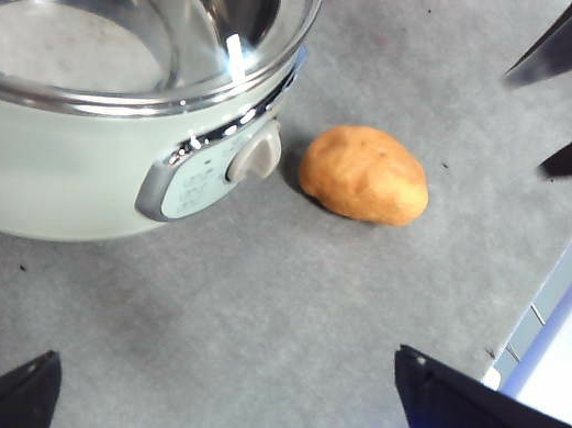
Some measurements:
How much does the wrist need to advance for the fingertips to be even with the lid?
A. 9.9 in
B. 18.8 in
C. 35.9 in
A.
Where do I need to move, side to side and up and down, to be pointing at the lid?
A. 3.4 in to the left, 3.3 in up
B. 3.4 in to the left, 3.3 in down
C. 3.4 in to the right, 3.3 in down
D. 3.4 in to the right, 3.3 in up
A.
